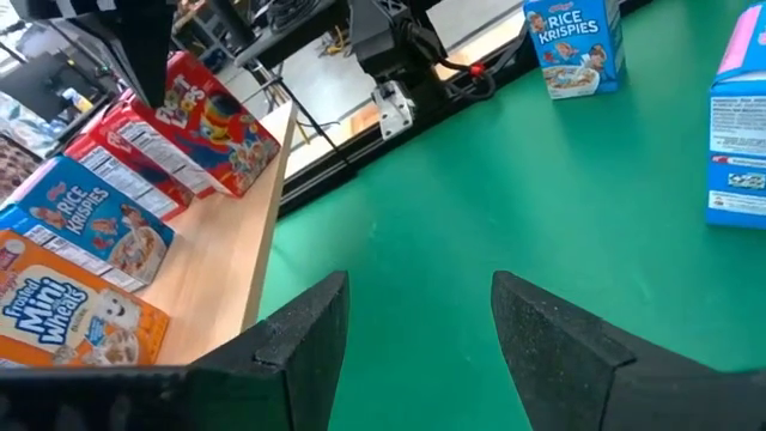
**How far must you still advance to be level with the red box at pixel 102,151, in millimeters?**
292 mm

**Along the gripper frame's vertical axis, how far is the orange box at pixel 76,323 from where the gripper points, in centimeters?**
9.1 cm down

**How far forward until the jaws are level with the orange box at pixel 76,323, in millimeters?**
110 mm

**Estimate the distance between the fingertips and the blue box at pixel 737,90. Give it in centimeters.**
21.0 cm

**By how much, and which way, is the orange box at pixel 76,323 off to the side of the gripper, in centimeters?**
20.9 cm left

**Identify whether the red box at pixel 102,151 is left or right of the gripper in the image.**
left

